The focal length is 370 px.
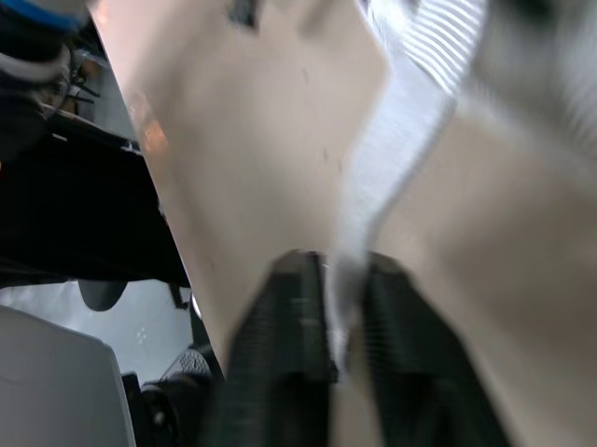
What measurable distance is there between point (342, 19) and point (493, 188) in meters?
0.105

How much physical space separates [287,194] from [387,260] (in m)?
0.089

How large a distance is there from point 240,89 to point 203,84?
0.039 metres

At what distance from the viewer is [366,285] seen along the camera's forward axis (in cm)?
7.6

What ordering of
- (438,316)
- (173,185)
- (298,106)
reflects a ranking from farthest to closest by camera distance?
(173,185) → (298,106) → (438,316)

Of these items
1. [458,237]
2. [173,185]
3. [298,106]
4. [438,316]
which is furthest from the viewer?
[173,185]

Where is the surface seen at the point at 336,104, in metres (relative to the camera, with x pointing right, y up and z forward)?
(0.016, 0.052, 0.154)

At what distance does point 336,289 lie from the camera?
0.081 m

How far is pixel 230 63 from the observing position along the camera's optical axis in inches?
8.25

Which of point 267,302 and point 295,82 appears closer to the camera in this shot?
point 267,302

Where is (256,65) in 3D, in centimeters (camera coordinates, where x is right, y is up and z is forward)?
(-2.2, 8.6, 19.4)

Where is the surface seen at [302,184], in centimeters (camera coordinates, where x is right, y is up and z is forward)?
(0.2, 1.8, 15.9)

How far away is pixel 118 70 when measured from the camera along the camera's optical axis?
32.3cm

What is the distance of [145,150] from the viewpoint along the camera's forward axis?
0.263 m

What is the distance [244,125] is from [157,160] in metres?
0.089

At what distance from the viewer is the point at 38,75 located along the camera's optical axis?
0.715 feet

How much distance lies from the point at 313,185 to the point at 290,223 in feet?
0.064

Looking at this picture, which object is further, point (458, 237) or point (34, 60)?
point (34, 60)

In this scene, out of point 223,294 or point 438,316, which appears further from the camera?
point 223,294

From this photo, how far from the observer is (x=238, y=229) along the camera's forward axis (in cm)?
18.1

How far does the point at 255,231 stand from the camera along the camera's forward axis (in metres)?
0.173

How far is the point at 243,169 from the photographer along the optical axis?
0.612 ft

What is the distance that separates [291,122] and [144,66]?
0.187m
